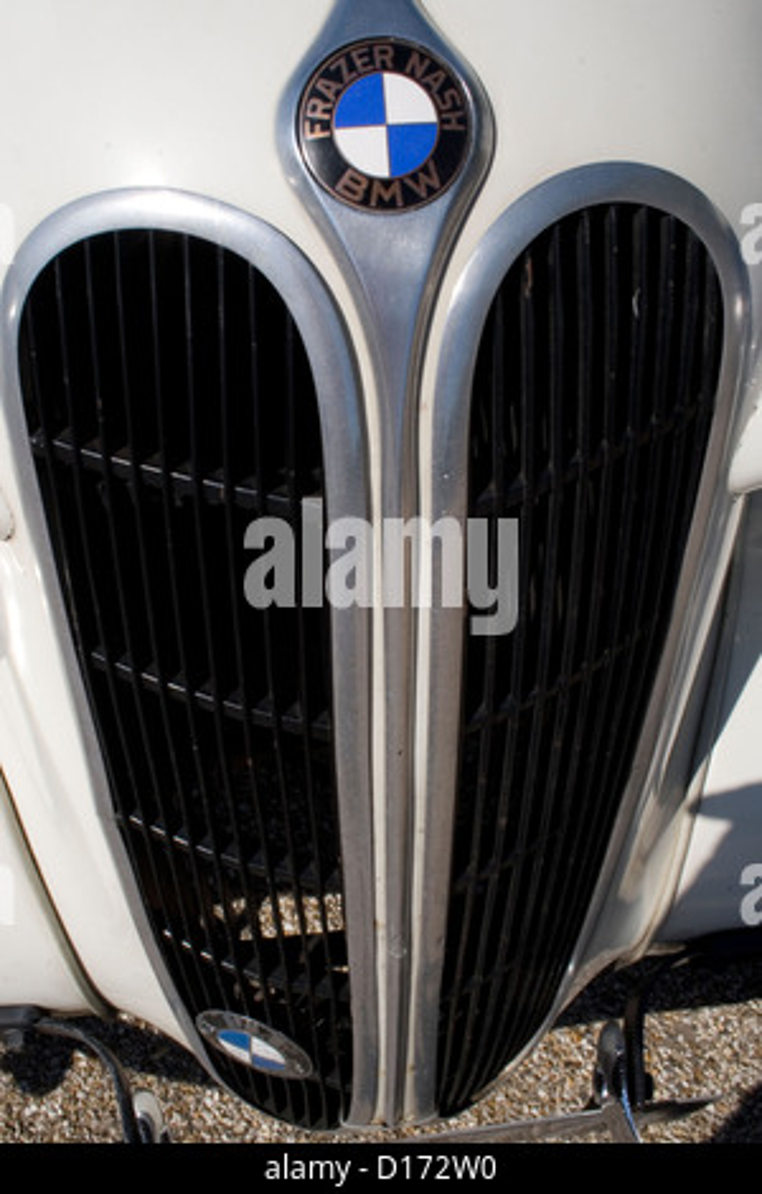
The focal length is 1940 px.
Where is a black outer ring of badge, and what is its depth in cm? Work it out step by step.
Position in the image: (351, 174)
Opposite edges: (331, 57), (438, 196)
Apparent size = sqrt((438 - 331)^2 + (196 - 57)^2) = 175 px
True size ≈ 8.2 cm
Depth = focal length * true size / apparent size = 1940 * 8.2 / 175 = 90.9 cm
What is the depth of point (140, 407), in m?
0.927
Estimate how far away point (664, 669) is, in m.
1.101
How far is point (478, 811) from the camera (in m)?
1.084
